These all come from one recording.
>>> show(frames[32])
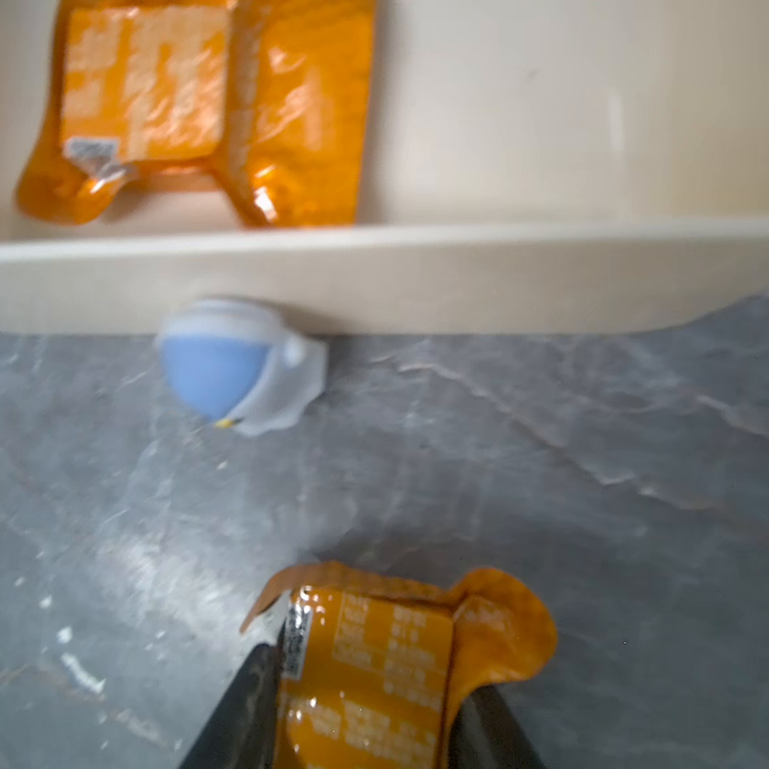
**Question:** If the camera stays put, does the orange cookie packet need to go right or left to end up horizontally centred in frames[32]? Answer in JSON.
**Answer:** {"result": "right"}

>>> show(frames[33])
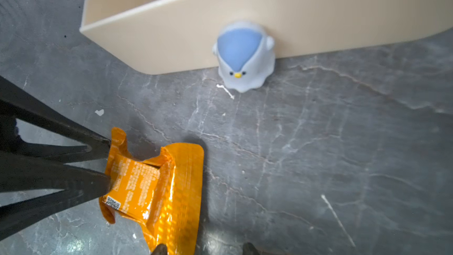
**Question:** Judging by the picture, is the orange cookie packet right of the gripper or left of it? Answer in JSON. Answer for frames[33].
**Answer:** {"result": "left"}

